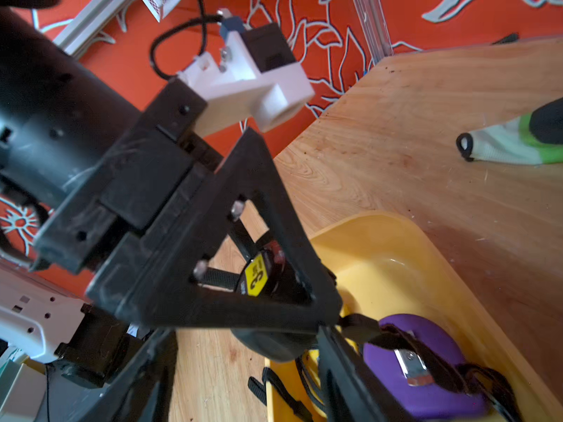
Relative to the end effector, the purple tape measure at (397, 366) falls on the right.
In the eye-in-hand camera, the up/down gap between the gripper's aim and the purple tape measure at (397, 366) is 99 mm down.
